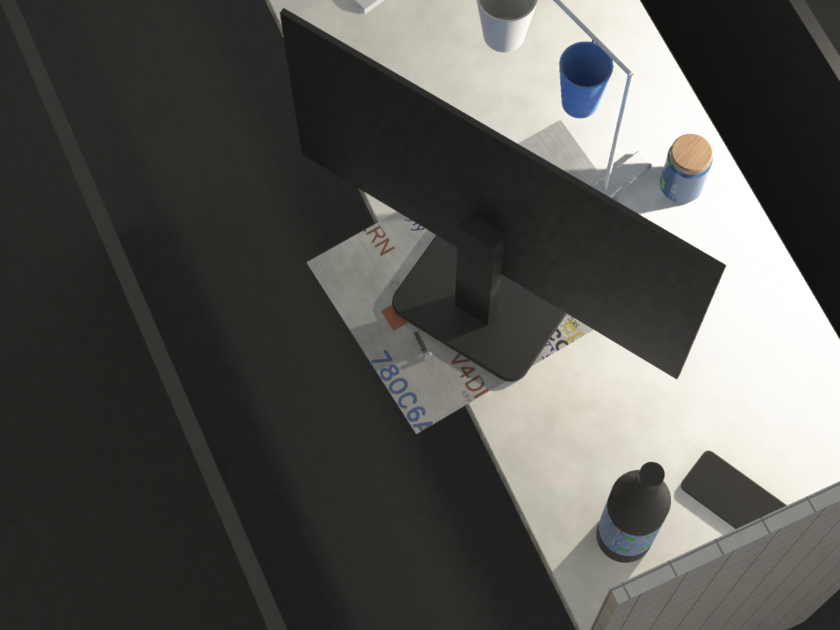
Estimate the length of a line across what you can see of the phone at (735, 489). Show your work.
Physical span ≈ 6.7 cm
Opposite edges: (718, 515), (746, 476)
Span in pixels = √((746 − 718)² + (515 − 476)²) = 48 px
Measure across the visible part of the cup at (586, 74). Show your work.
Physical span ≈ 10.3 cm
Opposite edges: (586, 41), (586, 116)
Span in pixels = 116 − 41 = 75 px
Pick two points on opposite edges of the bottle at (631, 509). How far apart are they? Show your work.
Physical span ≈ 7.3 cm
Opposite edges: (608, 498), (661, 524)
Span in pixels = √((661 − 608)² + (524 − 498)²) = 59 px
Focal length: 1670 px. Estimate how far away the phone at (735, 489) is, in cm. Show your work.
Depth = focal length × physical span / span in pixels = 1670 × 6.7 / 48 = 233.1 cm
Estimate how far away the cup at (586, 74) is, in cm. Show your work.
Depth = focal length × physical span / span in pixels = 1670 × 10.3 / 75 = 229.3 cm
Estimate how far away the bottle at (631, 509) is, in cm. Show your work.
Depth = focal length × physical span / span in pixels = 1670 × 7.3 / 59 = 206.6 cm
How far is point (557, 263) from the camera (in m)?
2.093
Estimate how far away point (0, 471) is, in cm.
320.9
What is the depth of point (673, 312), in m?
2.010
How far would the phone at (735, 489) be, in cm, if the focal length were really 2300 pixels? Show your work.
Depth = focal length × physical span / span in pixels = 2300 × 6.7 / 48 = 321.0 cm
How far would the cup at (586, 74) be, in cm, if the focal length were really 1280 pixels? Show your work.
Depth = focal length × physical span / span in pixels = 1280 × 10.3 / 75 = 175.8 cm
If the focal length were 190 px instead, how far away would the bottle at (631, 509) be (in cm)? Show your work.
Depth = focal length × physical span / span in pixels = 190 × 7.3 / 59 = 23.5 cm
